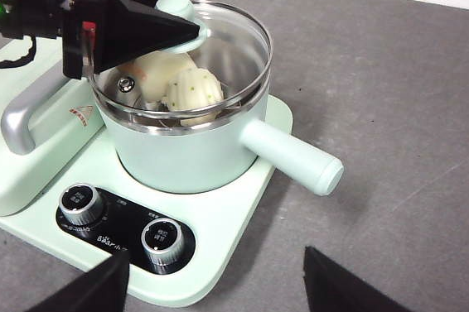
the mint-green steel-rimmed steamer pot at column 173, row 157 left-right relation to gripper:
Left.
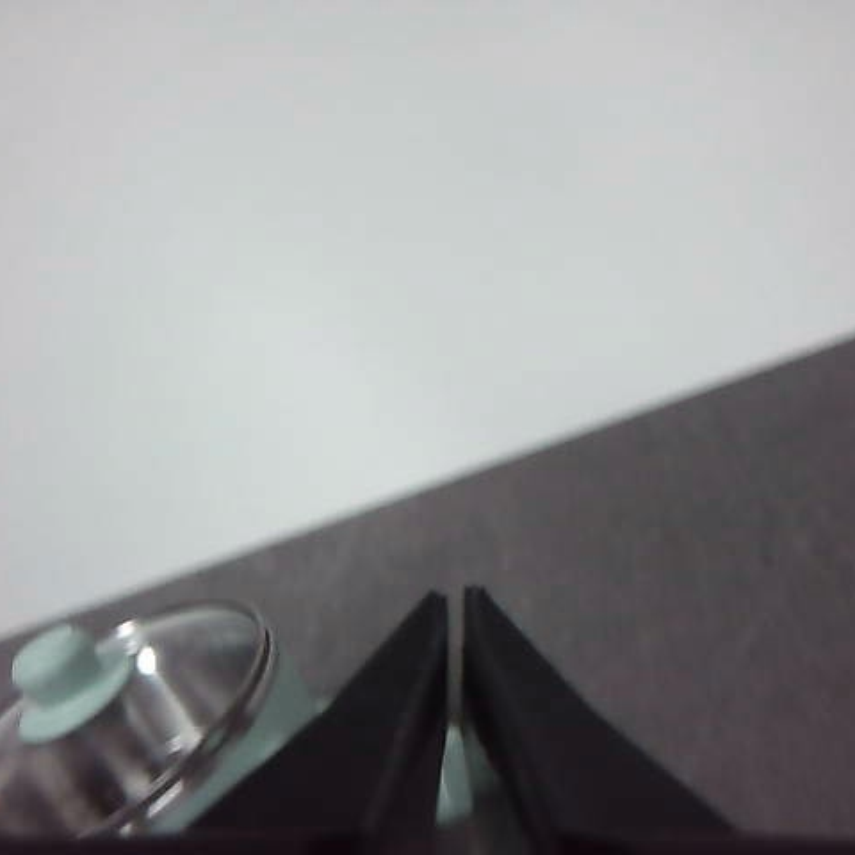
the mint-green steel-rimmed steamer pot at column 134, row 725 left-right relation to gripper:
Left.
